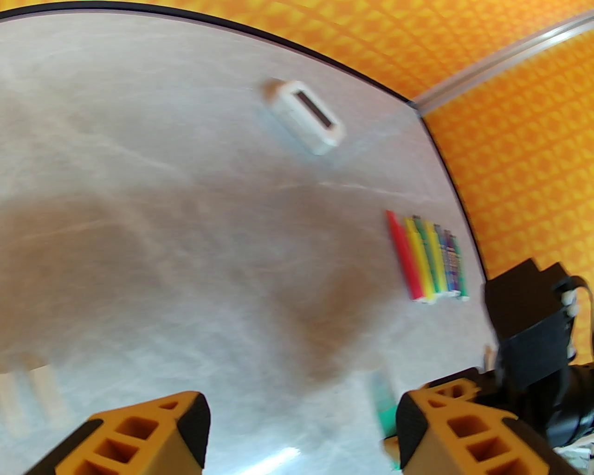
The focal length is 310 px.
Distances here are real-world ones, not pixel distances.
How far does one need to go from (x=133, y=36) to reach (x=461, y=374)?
16.06 inches

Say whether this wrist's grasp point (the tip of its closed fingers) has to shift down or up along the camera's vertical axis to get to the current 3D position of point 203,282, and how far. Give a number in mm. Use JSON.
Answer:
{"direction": "up", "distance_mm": 24}

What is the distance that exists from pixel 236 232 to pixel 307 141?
0.144 meters

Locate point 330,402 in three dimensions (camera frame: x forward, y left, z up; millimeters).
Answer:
(241, -29, -129)

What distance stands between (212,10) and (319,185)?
0.288m

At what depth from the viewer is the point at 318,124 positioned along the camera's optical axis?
1.022ft

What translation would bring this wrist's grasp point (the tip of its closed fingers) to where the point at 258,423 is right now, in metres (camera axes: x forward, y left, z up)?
(0.104, 0.021, -0.078)

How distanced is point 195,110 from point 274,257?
0.488ft

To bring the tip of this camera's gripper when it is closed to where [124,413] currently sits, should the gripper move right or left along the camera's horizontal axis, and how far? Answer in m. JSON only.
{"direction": "left", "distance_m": 0.041}

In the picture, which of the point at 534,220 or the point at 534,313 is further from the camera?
the point at 534,220

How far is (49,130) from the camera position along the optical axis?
0.154 m

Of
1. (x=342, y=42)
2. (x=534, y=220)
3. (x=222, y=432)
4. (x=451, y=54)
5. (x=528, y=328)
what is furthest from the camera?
(x=534, y=220)

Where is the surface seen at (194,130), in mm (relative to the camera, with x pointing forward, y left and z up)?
(239, 86, 101)

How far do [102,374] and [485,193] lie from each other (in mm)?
795

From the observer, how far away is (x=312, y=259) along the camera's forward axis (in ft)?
0.916

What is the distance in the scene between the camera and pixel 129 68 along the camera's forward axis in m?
0.211

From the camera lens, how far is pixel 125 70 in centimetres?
20.7

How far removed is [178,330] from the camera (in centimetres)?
18.4

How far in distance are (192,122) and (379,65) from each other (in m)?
0.471

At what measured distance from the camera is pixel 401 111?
23.38 inches

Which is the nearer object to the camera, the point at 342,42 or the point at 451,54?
the point at 342,42

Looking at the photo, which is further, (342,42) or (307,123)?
(342,42)

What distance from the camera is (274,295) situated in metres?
0.241

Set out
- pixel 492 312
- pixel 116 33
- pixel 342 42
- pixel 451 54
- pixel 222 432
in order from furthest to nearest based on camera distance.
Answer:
1. pixel 451 54
2. pixel 342 42
3. pixel 116 33
4. pixel 222 432
5. pixel 492 312

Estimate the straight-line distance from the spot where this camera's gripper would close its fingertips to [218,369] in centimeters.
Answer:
11.6

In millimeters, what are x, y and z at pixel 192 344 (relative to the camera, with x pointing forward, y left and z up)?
(187, 67, -61)

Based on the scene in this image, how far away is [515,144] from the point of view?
22.22 inches
